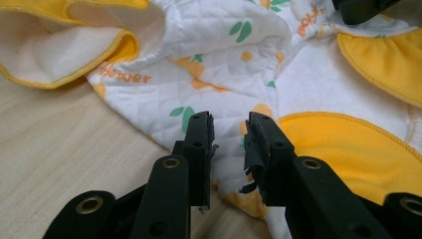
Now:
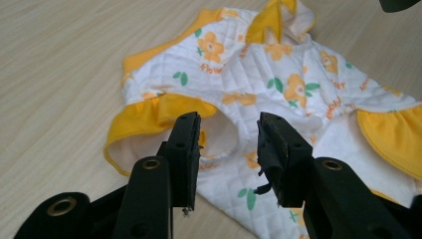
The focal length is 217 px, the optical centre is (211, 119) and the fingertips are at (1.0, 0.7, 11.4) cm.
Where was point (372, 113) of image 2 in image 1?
[356, 36]
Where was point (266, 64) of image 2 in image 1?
out of view
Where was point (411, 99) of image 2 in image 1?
[404, 24]
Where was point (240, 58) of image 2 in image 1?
out of view
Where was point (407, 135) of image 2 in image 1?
[399, 63]
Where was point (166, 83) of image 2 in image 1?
out of view
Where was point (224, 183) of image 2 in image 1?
[155, 102]
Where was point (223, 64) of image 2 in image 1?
out of view
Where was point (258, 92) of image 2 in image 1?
out of view
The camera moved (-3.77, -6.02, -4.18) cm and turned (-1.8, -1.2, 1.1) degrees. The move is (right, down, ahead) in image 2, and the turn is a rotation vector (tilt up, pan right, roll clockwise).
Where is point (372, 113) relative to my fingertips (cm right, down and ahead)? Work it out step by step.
In image 1: (356, 36)
Lens distortion: small
Corrected for the turn = (356, 36) rotated by (1.8, 1.2, -1.1) degrees = (363, 24)
Disparity in y = 24 - 113 = -89 px
Pixels from centre = 24 - 119 = -95 px
Depth = (focal length * move down - pixels from centre * move ahead) / disparity = (217 * (-6.02) - (-95) * (-4.18)) / (-89) = (-1306.34 - 397.1) / (-89) = -1703.44 / (-89) = 19.1 cm
Right of the camera: about 14.4 cm
Down from the camera: about -0.6 cm
From the fingertips = (right, down, depth) - fingertips = (14.4, -0.6, 19.1) - (1.0, 0.7, 11.4) = (13.4, -1.3, 7.7) cm
Between the fingers? no
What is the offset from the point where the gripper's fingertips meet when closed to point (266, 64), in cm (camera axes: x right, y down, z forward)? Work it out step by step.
In image 1: out of view, so can't triangulate
Depth by eye: about 17.6 cm
Right of the camera = (x - centre x) * depth / focal length = (266 - 211) * 17.6 / 217 = 4.5 cm
Down from the camera = (y - centre y) * depth / focal length = (64 - 119) * 17.6 / 217 = -4.5 cm
From the fingertips = (right, down, depth) - fingertips = (4.5, -4.5, 17.6) - (1.0, 0.7, 11.4) = (3.5, -5.2, 6.2) cm
Between the fingers? no
